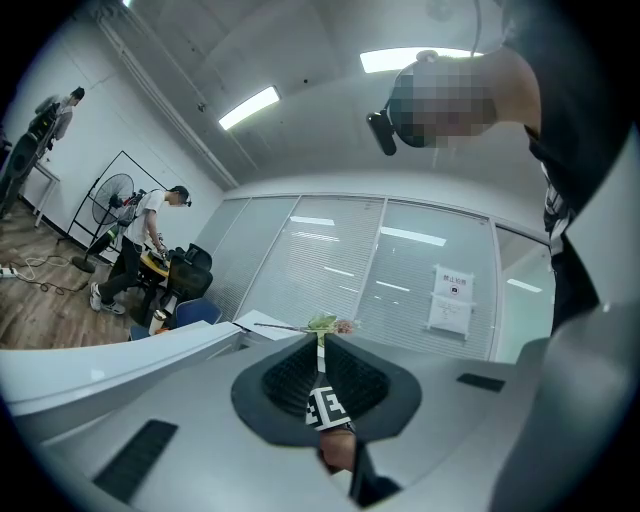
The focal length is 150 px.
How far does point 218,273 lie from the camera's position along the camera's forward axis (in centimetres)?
215.7

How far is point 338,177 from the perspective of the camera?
6.849 ft

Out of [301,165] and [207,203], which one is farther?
[207,203]

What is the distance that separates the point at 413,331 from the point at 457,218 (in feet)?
4.003

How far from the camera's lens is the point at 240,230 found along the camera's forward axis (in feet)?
7.871

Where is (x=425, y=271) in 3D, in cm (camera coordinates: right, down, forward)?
(91.3, 13.3, 115.8)

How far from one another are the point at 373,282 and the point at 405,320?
41.6 centimetres

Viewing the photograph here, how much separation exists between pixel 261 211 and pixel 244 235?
1.627 ft

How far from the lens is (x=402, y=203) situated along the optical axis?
1519 mm

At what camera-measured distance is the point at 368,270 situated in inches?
52.91

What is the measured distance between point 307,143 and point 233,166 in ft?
7.233

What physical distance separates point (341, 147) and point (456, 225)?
7.807 ft

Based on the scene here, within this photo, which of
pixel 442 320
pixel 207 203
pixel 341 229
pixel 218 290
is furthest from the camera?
pixel 207 203

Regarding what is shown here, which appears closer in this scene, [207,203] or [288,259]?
[288,259]

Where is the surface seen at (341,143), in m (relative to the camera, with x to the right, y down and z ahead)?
(0.389, -2.104, 2.414)

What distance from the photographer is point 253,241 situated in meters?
2.127

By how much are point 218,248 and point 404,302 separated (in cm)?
293.3

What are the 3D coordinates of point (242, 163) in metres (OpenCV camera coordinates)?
(-2.089, -2.490, 3.406)

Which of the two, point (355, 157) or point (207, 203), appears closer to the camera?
point (355, 157)

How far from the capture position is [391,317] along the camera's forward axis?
43.73 inches

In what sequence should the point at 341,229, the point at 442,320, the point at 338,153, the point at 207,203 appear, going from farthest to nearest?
1. the point at 207,203
2. the point at 338,153
3. the point at 341,229
4. the point at 442,320

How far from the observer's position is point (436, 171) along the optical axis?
1547mm

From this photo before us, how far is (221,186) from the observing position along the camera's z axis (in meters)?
3.391
